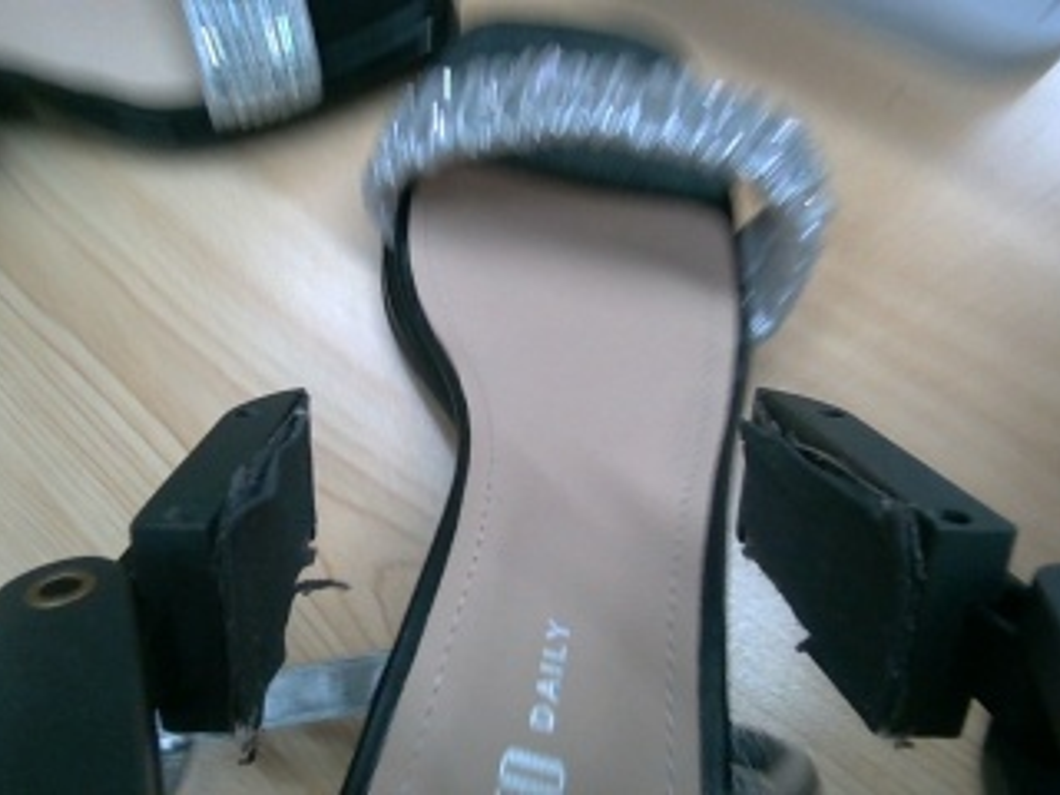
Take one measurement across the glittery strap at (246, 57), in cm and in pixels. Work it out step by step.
Real size ≈ 2.8 cm
Edge pixels: (204, 67), (314, 43)
Apparent size = √((314 − 204)² + (67 − 43)²) = 113 px
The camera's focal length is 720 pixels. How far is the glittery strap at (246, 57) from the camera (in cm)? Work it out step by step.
Distance = focal length × real size ÷ apparent size = 720 × 2.8 ÷ 113 = 17.8 cm
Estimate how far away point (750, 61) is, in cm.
20.6
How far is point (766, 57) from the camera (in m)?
0.206
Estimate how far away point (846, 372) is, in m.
0.168
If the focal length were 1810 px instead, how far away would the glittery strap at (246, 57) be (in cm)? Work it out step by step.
Distance = focal length × real size ÷ apparent size = 1810 × 2.8 ÷ 113 = 44.8 cm
